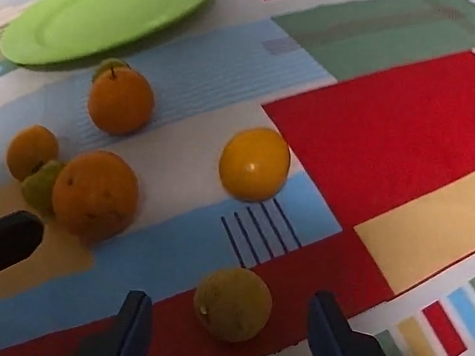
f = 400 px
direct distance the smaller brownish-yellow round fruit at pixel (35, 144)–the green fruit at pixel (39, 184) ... 3.3 cm
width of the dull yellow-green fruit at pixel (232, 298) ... 2.8 cm
